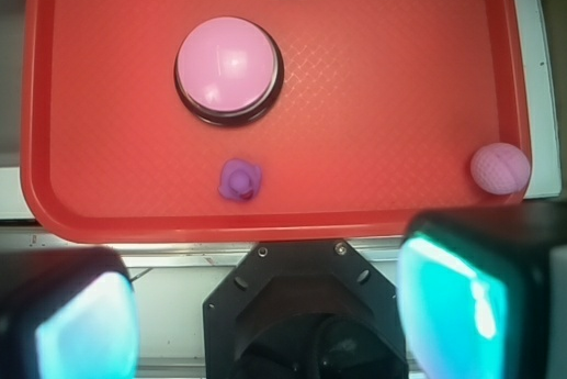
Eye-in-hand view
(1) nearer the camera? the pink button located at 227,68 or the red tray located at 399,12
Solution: pink button
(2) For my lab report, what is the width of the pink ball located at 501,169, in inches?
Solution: 1.8
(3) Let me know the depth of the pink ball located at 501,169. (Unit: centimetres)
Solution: 27.7
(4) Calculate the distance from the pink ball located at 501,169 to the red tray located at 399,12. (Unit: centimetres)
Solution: 15.8
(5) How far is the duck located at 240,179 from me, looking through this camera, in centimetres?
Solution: 27.1
